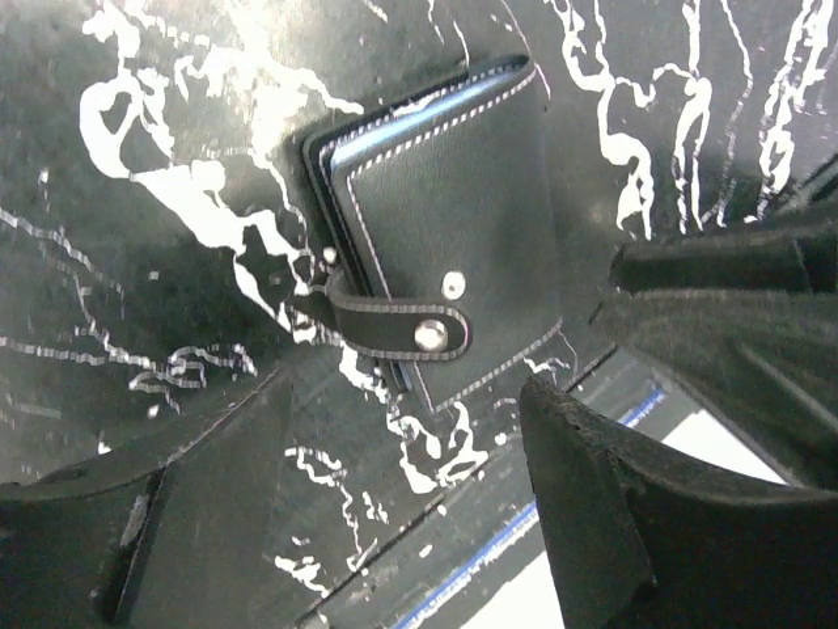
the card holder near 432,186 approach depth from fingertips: 43 mm
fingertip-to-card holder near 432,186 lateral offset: right by 8 mm
